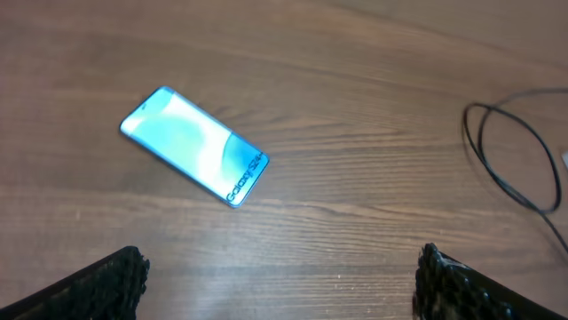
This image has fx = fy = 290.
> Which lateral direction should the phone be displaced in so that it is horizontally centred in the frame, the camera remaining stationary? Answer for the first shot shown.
Right
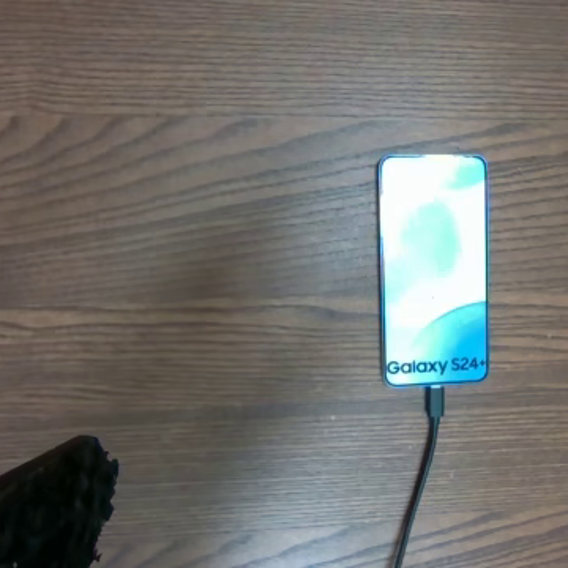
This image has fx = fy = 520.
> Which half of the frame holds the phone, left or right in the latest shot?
Right
